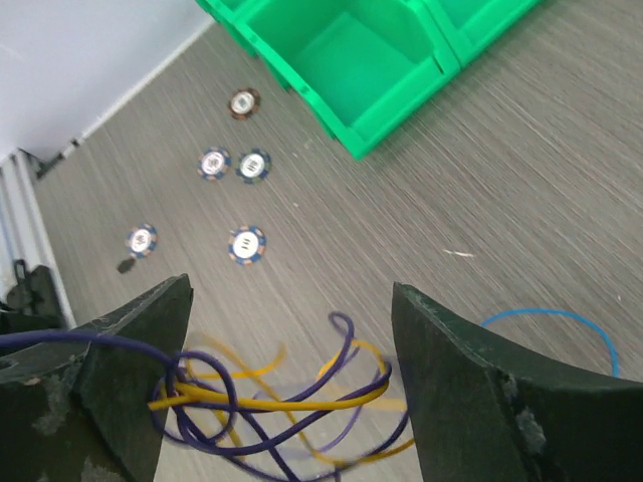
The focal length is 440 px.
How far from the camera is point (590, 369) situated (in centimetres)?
31.2

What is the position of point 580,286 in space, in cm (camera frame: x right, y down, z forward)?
(19.1, 3.4, 32.9)

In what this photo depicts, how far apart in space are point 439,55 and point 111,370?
0.369m

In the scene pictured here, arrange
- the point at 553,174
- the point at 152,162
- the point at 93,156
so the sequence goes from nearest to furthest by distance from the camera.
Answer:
the point at 553,174, the point at 152,162, the point at 93,156

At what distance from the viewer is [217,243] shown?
450 mm

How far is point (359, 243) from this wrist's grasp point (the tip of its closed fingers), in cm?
25.3

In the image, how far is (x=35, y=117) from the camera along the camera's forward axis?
594mm

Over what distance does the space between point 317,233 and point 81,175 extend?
0.351 meters

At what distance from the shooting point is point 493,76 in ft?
1.317

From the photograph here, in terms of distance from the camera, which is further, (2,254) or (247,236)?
(2,254)

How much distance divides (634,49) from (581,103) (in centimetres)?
6.0

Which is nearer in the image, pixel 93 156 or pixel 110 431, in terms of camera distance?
pixel 110 431

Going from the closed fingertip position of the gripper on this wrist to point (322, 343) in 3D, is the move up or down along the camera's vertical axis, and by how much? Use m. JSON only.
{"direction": "down", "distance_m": 0.073}

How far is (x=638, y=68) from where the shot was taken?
361mm

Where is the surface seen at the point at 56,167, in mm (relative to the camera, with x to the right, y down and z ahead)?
(-366, -102, 579)

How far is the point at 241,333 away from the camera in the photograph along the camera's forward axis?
1.343 feet

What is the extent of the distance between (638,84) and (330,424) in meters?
0.370

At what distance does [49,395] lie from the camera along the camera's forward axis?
65mm

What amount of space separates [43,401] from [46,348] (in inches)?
1.02

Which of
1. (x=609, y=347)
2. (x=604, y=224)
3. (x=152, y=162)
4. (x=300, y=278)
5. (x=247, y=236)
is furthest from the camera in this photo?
(x=152, y=162)

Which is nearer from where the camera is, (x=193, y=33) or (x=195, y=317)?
(x=195, y=317)

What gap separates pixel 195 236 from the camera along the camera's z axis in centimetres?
46.2

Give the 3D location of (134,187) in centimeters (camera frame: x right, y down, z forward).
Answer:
(-22.8, -6.5, 51.5)

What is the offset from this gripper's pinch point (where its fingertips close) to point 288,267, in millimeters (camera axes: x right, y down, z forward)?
(-20, 8, 264)

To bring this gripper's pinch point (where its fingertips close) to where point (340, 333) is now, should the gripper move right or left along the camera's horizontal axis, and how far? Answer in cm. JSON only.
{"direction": "right", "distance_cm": 2.7}

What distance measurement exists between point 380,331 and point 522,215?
5.86 inches

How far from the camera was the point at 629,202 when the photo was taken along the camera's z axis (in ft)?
1.099
